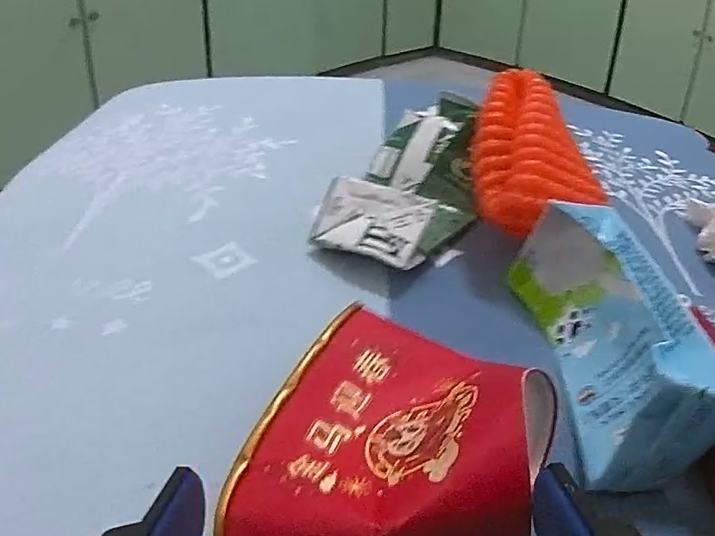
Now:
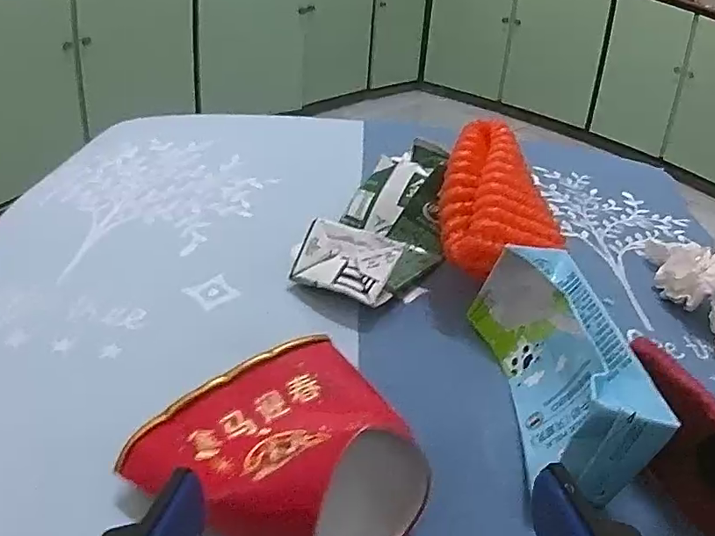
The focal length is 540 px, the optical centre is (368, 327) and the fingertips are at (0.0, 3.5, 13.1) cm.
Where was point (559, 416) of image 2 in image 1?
[615, 390]
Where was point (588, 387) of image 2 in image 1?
[648, 358]
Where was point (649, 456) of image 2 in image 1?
out of view
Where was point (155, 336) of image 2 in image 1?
[163, 309]
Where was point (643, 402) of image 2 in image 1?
[710, 374]
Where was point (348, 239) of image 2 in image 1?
[373, 197]
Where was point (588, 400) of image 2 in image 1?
[649, 372]
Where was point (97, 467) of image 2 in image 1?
[104, 456]
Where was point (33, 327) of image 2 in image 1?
[34, 306]
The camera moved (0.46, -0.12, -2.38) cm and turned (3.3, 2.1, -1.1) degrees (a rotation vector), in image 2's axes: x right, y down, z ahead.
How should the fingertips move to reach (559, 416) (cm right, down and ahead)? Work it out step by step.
Match in image 1: (615, 390)
Lens distortion: too large to triangulate
Estimated depth: about 19.2 cm
Right of the camera: about 7.2 cm
Down from the camera: about 3.3 cm
From the fingertips = (right, down, depth) - fingertips = (7.2, 3.3, 19.2) - (0.0, 3.5, 13.1) = (7.2, -0.2, 6.1) cm
Would the fingertips close on that exact spot? no
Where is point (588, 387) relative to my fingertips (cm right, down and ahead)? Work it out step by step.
Match in image 1: (648, 358)
Lens distortion: too large to triangulate
Estimated depth: about 17.7 cm
Right of the camera: about 7.7 cm
Down from the camera: about 2.1 cm
From the fingertips = (right, down, depth) - fingertips = (7.7, 2.1, 17.7) - (0.0, 3.5, 13.1) = (7.7, -1.4, 4.6) cm
Would the fingertips close on that exact spot? no
